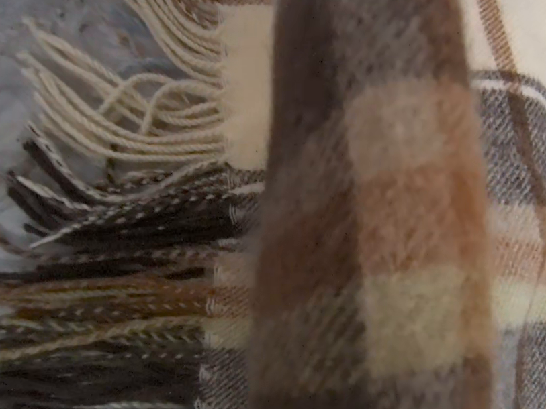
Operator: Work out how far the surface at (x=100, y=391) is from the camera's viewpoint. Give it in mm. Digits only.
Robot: 191
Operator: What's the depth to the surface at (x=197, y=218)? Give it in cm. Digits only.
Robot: 20.8
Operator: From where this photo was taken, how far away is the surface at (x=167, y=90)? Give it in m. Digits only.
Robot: 0.222
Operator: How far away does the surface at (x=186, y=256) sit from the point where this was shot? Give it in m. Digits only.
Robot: 0.205
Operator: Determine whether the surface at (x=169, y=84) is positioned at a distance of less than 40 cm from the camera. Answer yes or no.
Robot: yes
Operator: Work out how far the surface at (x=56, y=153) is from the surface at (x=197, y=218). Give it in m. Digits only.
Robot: 0.060
